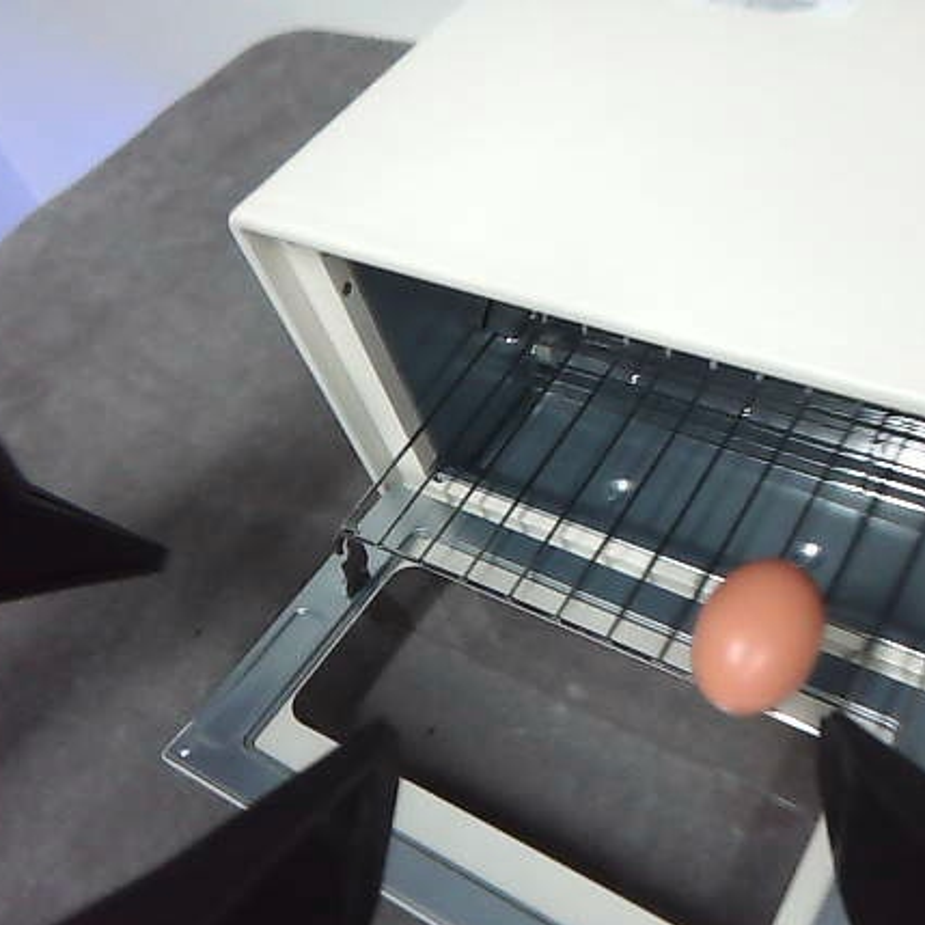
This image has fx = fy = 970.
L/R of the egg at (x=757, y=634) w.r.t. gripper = right
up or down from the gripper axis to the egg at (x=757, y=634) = down
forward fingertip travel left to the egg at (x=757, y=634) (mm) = 203
